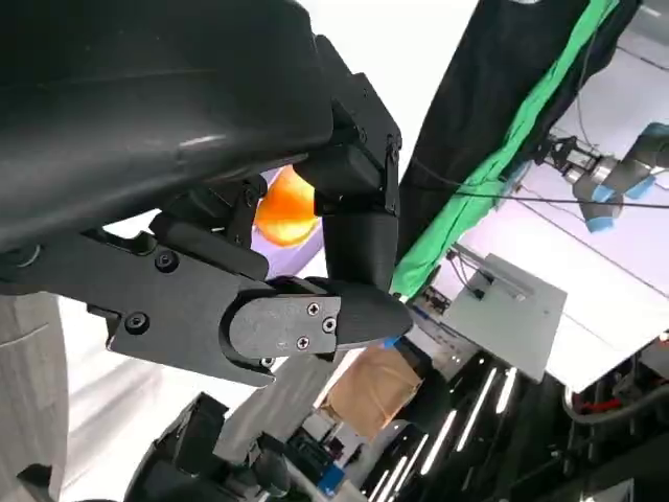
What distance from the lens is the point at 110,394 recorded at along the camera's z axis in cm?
32.7

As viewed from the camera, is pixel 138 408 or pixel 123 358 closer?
pixel 123 358

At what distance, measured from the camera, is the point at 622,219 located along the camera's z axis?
71.16 inches

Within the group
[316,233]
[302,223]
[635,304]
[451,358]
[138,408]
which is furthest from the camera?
[451,358]

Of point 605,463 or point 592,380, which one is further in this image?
point 605,463

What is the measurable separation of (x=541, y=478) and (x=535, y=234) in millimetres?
2591

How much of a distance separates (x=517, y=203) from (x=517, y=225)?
111 millimetres

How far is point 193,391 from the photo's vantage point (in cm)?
48.3

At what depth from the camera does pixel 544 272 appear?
2.052 m

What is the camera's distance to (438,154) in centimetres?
83.5

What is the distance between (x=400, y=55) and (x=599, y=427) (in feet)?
12.230

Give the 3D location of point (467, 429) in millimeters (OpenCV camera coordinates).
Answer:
(1477, 2053, 4740)

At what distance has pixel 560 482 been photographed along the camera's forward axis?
10.979ft

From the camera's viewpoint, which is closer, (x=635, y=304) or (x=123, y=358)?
(x=123, y=358)

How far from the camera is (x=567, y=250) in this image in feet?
6.451

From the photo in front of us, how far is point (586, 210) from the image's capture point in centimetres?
128.2

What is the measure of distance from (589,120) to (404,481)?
4.519m

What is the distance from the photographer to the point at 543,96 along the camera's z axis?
763 millimetres

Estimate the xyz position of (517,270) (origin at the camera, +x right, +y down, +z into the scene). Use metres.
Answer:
(0.683, 0.068, 1.578)

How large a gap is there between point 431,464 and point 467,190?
16.125ft

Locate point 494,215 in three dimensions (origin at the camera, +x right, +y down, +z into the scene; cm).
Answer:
(78.3, -18.6, 208.0)

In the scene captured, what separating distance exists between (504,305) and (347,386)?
0.600m

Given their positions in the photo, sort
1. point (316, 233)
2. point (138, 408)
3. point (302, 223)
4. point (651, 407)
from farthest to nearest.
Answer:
point (651, 407)
point (316, 233)
point (138, 408)
point (302, 223)
